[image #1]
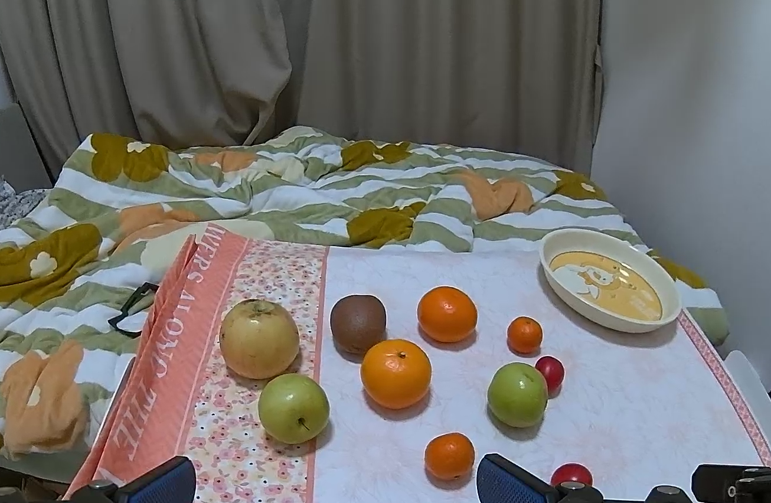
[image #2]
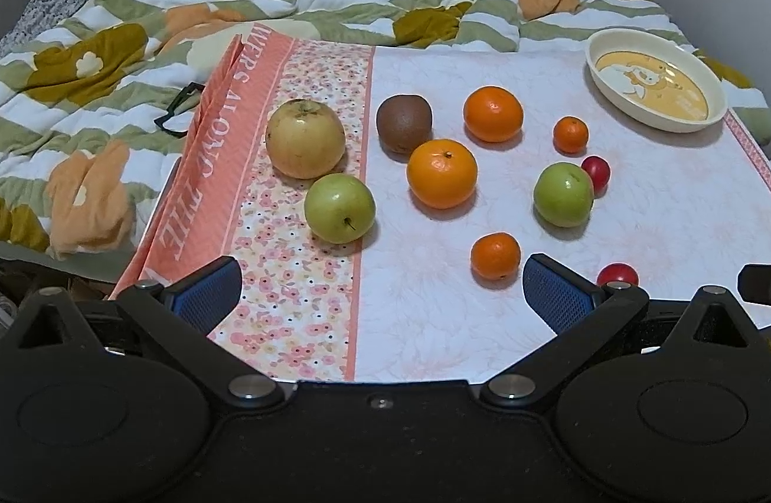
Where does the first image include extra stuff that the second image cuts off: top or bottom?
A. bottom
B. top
B. top

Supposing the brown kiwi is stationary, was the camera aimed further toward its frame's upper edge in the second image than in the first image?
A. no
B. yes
A. no

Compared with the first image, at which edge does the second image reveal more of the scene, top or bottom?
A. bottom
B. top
A. bottom

